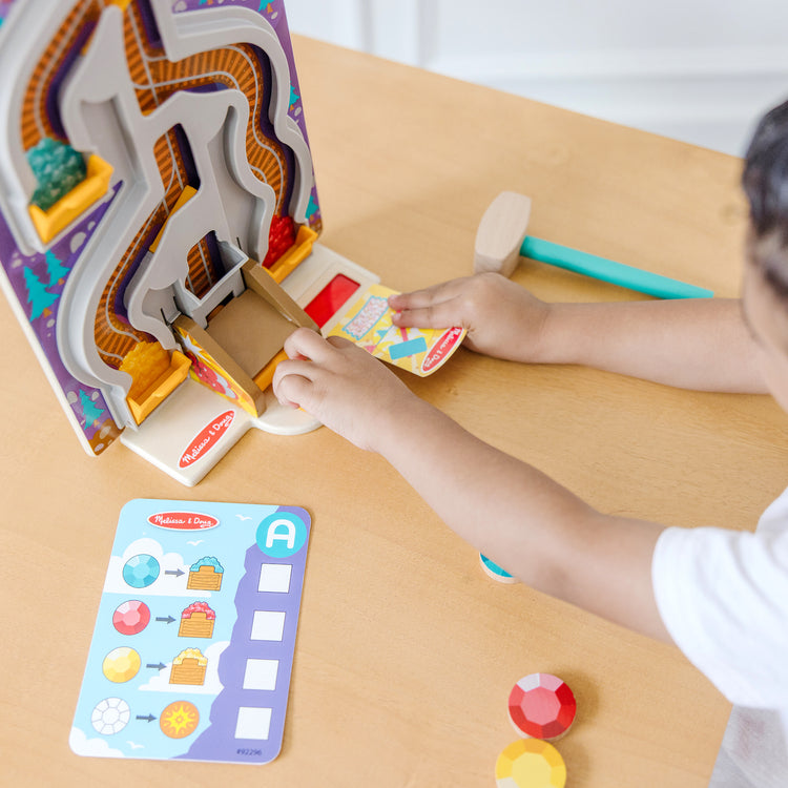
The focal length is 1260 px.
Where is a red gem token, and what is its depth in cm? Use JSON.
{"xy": [541, 706], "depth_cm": 64.7}
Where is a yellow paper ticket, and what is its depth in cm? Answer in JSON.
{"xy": [394, 337], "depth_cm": 77.8}
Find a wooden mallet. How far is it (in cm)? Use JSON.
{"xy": [518, 244], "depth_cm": 81.9}
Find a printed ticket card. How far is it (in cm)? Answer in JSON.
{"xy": [195, 634], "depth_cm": 67.3}
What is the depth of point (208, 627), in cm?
67.5
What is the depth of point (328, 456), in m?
0.742
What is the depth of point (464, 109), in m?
0.929
